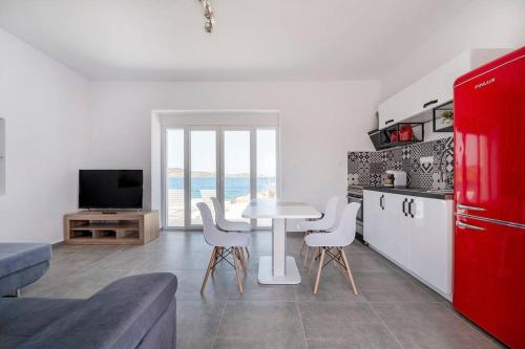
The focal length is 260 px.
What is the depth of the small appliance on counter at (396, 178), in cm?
390.4
